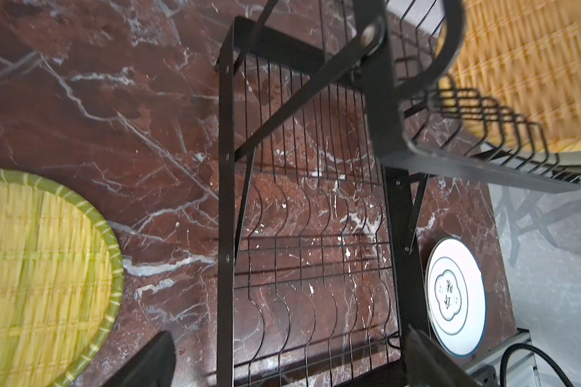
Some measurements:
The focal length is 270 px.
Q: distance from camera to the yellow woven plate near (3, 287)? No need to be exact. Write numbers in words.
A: twenty-one centimetres
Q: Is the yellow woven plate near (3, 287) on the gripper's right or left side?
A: left
